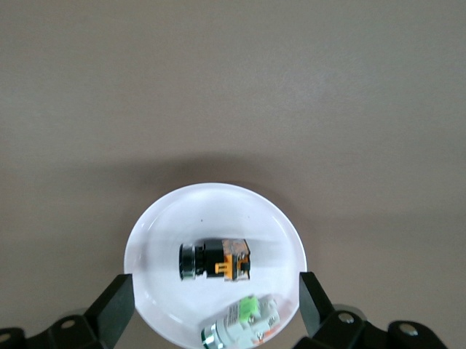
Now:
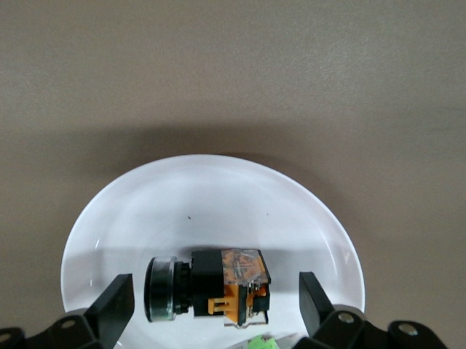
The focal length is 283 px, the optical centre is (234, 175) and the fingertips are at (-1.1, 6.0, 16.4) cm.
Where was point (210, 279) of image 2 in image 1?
[215, 253]
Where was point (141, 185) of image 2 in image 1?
[172, 202]
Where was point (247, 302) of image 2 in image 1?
[237, 266]
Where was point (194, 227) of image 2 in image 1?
[205, 226]
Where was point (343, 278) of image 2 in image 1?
[295, 256]
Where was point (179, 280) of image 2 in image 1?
[198, 255]
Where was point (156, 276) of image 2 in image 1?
[185, 253]
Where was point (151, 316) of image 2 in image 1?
[183, 276]
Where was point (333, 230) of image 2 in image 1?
[287, 226]
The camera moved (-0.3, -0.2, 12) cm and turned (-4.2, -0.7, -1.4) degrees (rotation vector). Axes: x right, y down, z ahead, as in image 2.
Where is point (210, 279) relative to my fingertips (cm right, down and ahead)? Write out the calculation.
In image 1: (215, 253)
Lens distortion: small
Corrected for the turn = (215, 253) rotated by (4.2, 0.7, 1.4) degrees = (217, 231)
Shift in y = 231 - 279 = -48 px
Pixels from centre = 231 - 175 = 56 px
Depth = (focal length * move down - pixels from centre * move ahead) / shift = (283 * (-0.2) - 56 * 12) / (-48) = (-56.6 - 672) / (-48) = -728.6 / (-48) = 15.2 cm
Right of the camera = (x - centre x) * depth / focal length = (210 - 234) * 15.2 / 283 = -1.3 cm
Down from the camera = (y - centre y) * depth / focal length = (279 - 175) * 15.2 / 283 = 5.6 cm
Offset = (right, down, depth) - fingertips = (-1.3, 5.6, 15.2) - (-1.1, 6.0, 16.4) = (-0.2, -0.4, -1.2) cm
Between the fingers? yes
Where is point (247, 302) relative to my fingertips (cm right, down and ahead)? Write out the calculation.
In image 1: (237, 266)
Lens distortion: small
Corrected for the turn = (237, 266) rotated by (4.2, 0.7, 1.4) degrees = (238, 244)
Shift in y = 244 - 302 = -58 px
Pixels from centre = 244 - 175 = 69 px
Depth = (focal length * move down - pixels from centre * move ahead) / shift = (283 * (-0.2) - 69 * 12) / (-58) = (-56.6 - 828) / (-58) = -884.6 / (-58) = 15.3 cm
Right of the camera = (x - centre x) * depth / focal length = (247 - 234) * 15.3 / 283 = 0.7 cm
Down from the camera = (y - centre y) * depth / focal length = (302 - 175) * 15.3 / 283 = 6.9 cm
Offset = (right, down, depth) - fingertips = (0.7, 6.9, 15.3) - (-1.1, 6.0, 16.4) = (1.8, 0.9, -1.1) cm
Between the fingers? yes
